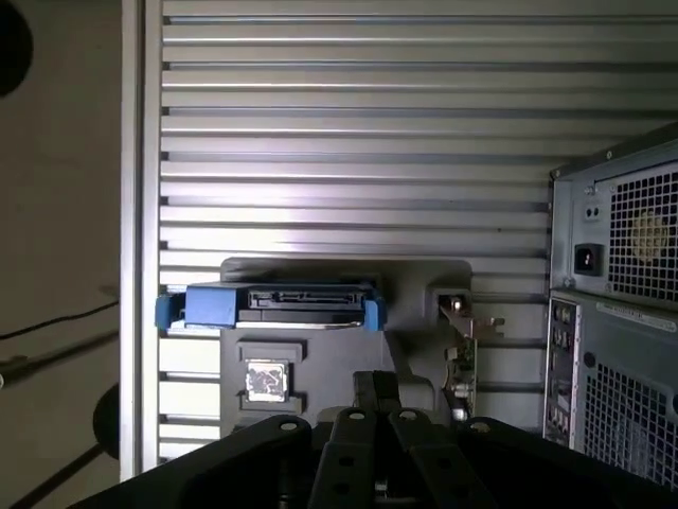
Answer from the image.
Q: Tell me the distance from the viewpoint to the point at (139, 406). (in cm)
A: Approximately 38 cm.
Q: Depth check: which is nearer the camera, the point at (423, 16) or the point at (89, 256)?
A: The point at (423, 16) is nearer the lens.
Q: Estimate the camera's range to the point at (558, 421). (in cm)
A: It's roughly 33 cm from the lens.
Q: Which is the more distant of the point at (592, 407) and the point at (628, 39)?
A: Looks like the point at (628, 39).
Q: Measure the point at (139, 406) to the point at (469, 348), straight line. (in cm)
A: Roughly 30 cm in a straight line.
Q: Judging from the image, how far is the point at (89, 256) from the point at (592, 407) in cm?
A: 132 cm or so.
